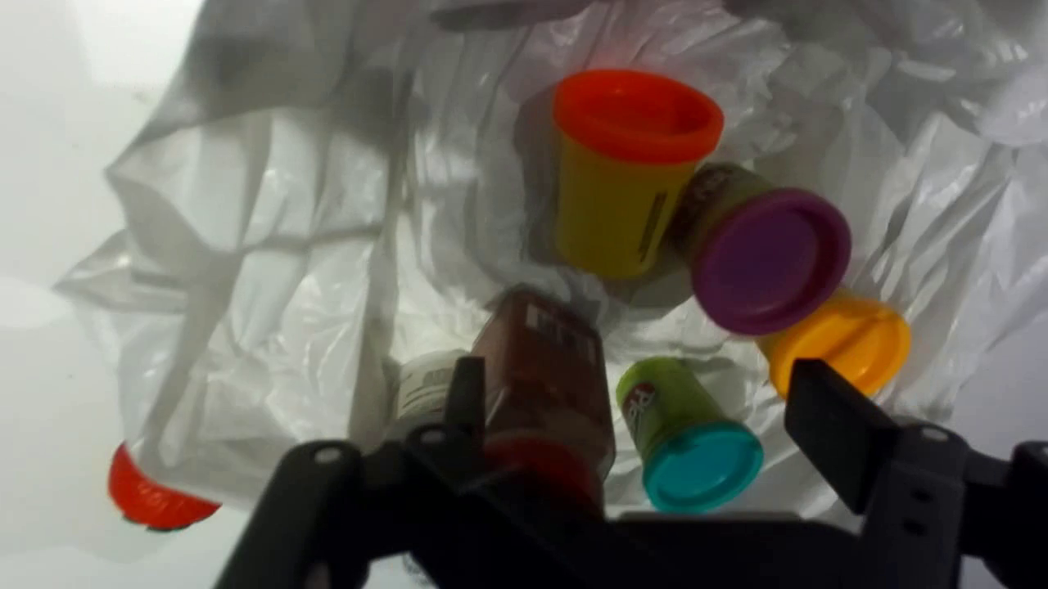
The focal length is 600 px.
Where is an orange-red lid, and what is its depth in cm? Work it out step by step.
Location: (639, 117)
Endpoints: (553, 108), (723, 125)
Size in the image = sqrt((723 - 553)**2 + (125 - 108)**2) = 171 px
Physical size ~ 5.0 cm
Distance from the camera = focal length * physical size / size in the image = 600 * 5.0 / 171 = 17.5 cm
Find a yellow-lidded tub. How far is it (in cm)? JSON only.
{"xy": [859, 339], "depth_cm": 21.5}
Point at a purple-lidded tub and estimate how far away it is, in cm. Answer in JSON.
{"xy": [769, 258], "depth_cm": 19.4}
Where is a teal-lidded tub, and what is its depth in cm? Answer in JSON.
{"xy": [688, 442], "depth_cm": 22.6}
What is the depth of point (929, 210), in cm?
23.3
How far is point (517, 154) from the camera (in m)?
0.206
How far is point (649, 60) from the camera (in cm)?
19.6
